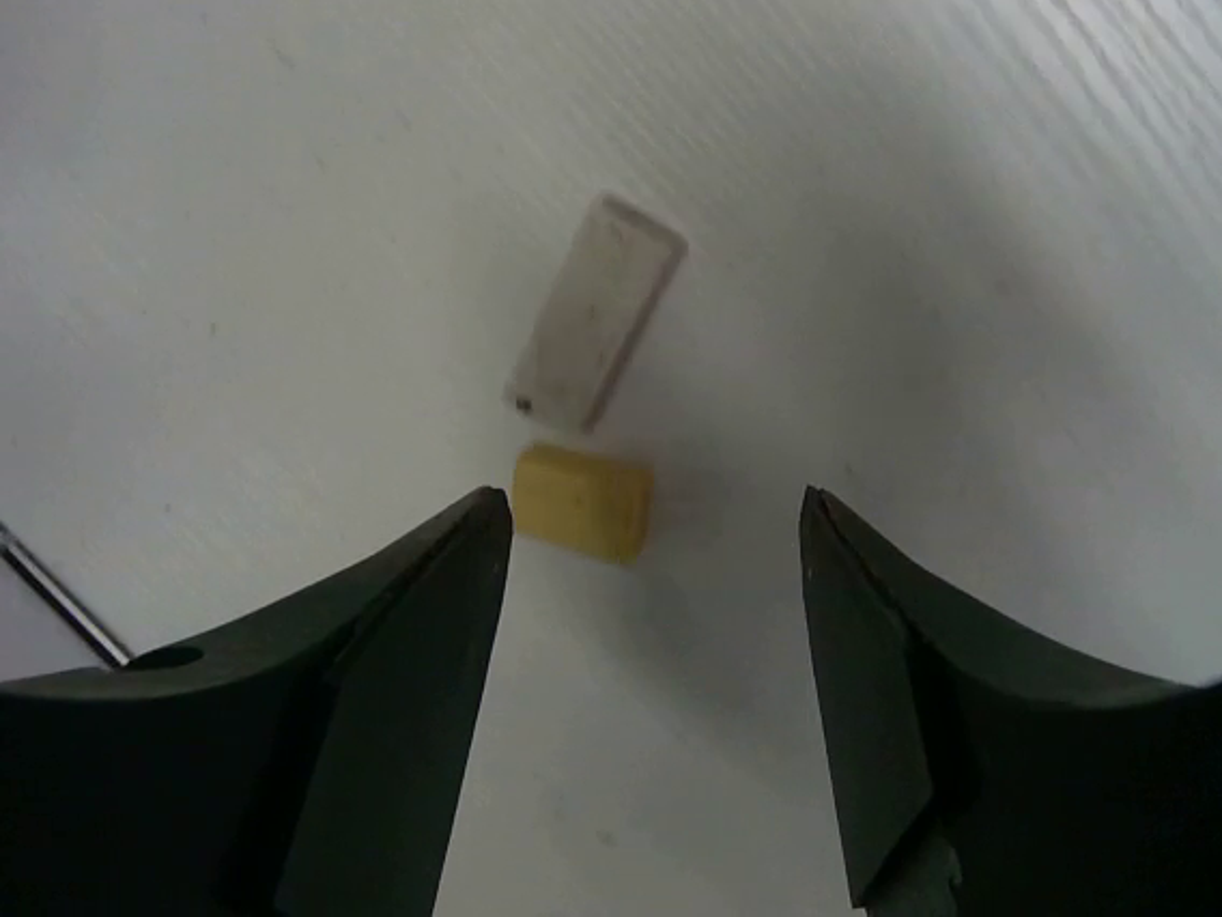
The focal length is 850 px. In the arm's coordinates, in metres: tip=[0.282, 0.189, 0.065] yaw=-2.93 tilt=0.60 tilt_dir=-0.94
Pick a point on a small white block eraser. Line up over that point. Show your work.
Small white block eraser: at (624, 259)
Where the gripper would land: (724, 412)
Error right in the image ~ -0.020 m
Error up in the image ~ 0.036 m
Image right, in the arm's axes = (cos(yaw), sin(yaw)) = (cos(-2.93), sin(-2.93)) = (-0.978, -0.210)
Image up, in the arm's axes = (-sin(yaw), cos(yaw)) = (0.210, -0.978)
Move = error right * image right + error up * image up = -0.020 * (-0.978, -0.210) + 0.036 * (0.210, -0.978) = (0.027, -0.031) m
Target = tip + move = (0.282, 0.189) + (0.027, -0.031) = (0.309, 0.158) m
Distance to move = sqrt(0.027**2 + (-0.031)**2) = 0.041 m
Already lined up (within 0.02 m)? 0.041 >= 0.02, so no
